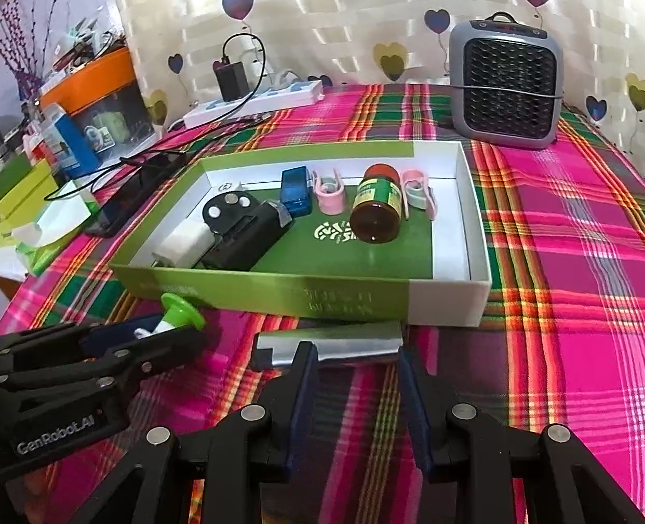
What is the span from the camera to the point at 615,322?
12.4 cm

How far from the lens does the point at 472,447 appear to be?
0.058 m

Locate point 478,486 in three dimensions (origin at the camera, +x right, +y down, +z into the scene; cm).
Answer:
(3.0, 4.5, 4.7)

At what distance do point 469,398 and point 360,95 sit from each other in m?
0.471

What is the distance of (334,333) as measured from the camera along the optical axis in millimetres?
155

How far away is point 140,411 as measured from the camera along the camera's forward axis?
5.87 inches

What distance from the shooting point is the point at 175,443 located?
0.215ft

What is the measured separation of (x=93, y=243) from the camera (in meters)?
0.300

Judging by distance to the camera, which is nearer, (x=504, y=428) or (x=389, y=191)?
(x=504, y=428)

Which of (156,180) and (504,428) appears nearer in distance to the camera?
(504,428)

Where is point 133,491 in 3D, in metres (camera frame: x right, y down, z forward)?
(-0.046, 0.052, 0.050)

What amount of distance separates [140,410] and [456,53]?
0.377 meters

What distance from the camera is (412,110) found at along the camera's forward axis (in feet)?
1.268

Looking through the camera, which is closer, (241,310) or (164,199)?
(241,310)

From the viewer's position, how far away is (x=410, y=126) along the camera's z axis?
32.7cm

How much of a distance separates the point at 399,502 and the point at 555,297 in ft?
0.458

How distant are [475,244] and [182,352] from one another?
0.165m

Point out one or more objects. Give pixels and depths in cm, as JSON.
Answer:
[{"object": "silver lighter", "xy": [331, 346], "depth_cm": 15.0}]
